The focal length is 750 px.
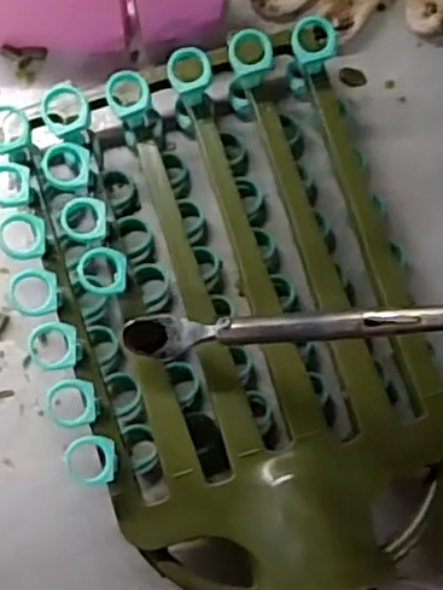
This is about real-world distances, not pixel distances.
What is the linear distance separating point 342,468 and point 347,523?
30mm

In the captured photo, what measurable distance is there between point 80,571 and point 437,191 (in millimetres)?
337

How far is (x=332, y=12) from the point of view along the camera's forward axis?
520 mm

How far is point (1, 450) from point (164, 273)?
0.152m

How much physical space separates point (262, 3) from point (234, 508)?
0.337 metres

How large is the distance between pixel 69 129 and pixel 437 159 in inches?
9.54

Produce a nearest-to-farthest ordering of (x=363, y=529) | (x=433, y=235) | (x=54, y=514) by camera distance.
(x=363, y=529) → (x=54, y=514) → (x=433, y=235)

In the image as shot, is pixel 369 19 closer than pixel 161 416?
No

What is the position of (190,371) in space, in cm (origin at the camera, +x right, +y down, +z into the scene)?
(-2.0, 4.8, 46.6)

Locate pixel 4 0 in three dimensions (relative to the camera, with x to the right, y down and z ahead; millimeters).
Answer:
(-134, -179, 475)

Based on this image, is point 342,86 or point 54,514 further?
point 342,86

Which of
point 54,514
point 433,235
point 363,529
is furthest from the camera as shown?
point 433,235

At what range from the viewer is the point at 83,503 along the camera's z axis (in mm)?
449

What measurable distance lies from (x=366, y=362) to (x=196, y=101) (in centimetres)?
19.1

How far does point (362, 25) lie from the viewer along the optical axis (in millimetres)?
524

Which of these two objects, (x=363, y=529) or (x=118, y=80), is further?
(x=118, y=80)

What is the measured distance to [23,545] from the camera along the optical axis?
0.442 meters

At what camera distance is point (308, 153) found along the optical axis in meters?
0.510

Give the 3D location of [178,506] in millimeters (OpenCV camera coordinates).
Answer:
(-24, 118, 408)

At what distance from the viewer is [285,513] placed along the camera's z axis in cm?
39.6

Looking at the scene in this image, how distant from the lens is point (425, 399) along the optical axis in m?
0.427

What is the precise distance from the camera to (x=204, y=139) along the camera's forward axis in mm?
476

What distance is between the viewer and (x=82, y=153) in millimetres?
452
